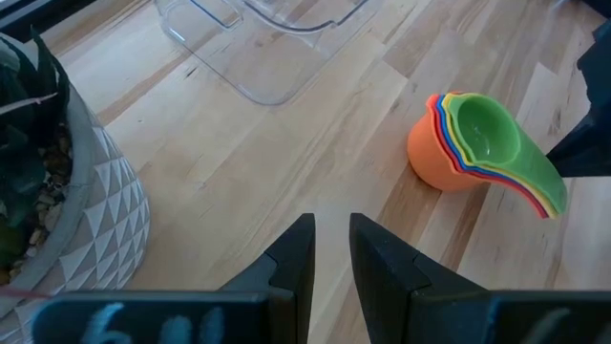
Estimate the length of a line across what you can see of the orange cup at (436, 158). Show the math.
True size ≈ 7.1 cm
Endpoints: (413, 127), (458, 189)
Apparent size = √((458 - 413)² + (189 - 127)²) = 77 px
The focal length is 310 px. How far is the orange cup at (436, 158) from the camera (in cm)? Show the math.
Distance = focal length · true size / apparent size = 310 · 7.1 / 77 = 28.6 cm
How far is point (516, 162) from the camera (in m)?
0.25
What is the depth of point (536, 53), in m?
0.42
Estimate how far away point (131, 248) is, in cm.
17.8
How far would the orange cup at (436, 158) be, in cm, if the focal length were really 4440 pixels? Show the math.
Distance = focal length · true size / apparent size = 4440 · 7.1 / 77 = 409.4 cm
